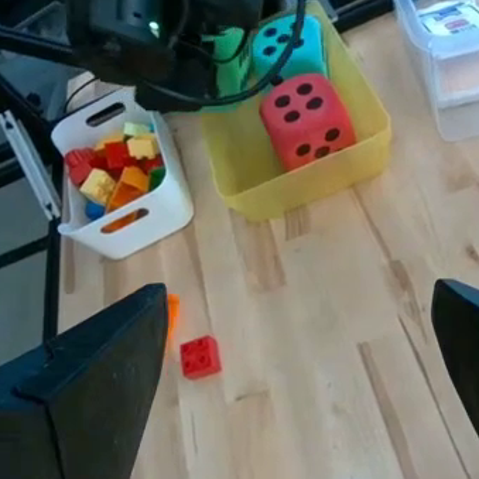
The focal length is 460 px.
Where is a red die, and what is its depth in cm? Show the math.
Position in the image: (305, 119)
Endpoints: (269, 133), (342, 103)
Span in the image = √((342 − 269)² + (133 − 103)²) = 79 px
Real span ≈ 7.8 cm
Distance = focal length × real span ÷ span in the image = 460 × 7.8 ÷ 79 = 45.4 cm
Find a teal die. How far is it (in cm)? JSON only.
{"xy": [305, 62], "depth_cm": 51.4}
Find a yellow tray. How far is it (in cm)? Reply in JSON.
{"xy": [262, 190], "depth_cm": 45.8}
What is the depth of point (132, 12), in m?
0.286
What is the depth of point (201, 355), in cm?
43.6
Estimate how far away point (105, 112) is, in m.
0.623
